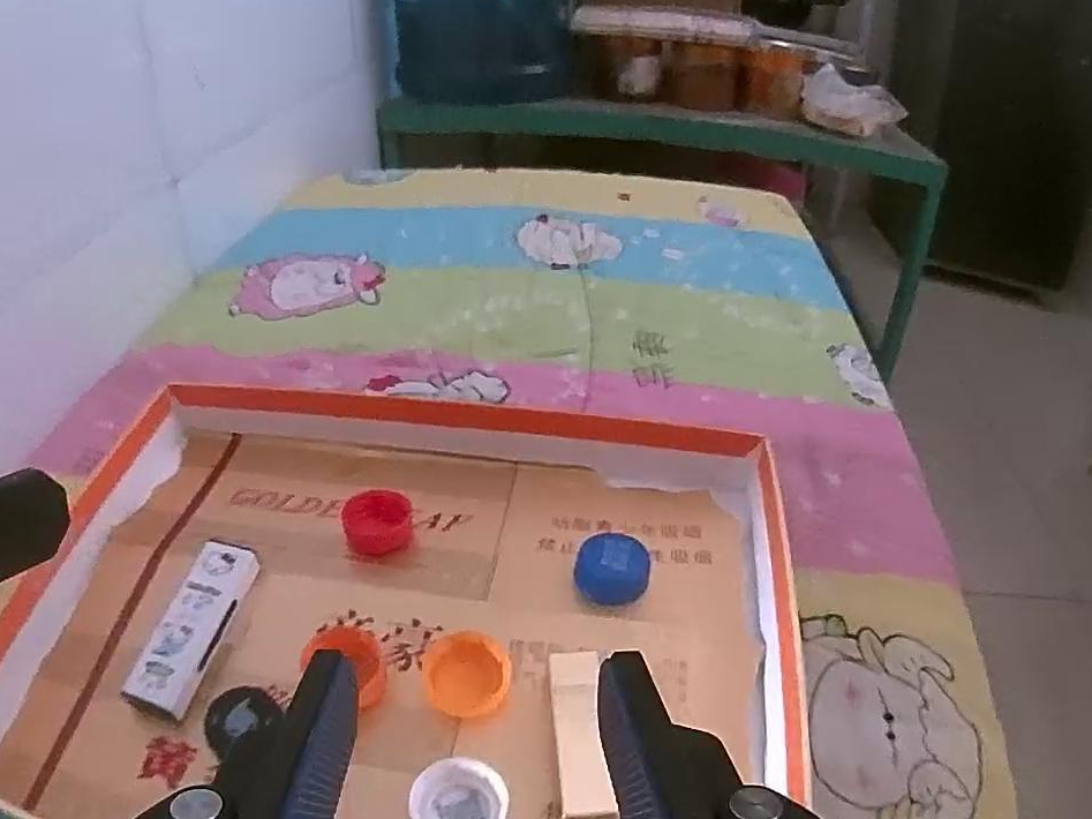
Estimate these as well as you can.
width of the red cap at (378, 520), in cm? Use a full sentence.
The red cap at (378, 520) is approximately 3.2 centimeters in width.
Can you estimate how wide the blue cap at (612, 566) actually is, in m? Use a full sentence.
The true width of the blue cap at (612, 566) is 0.030 meters.
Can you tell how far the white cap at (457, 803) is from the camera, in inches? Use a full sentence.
Along the camera's viewing axis, the white cap at (457, 803) is 8.3 inches out.
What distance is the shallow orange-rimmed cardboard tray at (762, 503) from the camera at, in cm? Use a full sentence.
Seen from the camera, the shallow orange-rimmed cardboard tray at (762, 503) lies at a depth of 28.6 centimeters.
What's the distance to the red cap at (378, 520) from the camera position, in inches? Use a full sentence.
Looking through the camera, the red cap at (378, 520) is about 12.1 inches away.
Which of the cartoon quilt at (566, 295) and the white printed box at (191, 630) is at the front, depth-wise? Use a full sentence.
Checking the cartoon quilt at (566, 295) against the white printed box at (191, 630), the one with less depth is the white printed box.
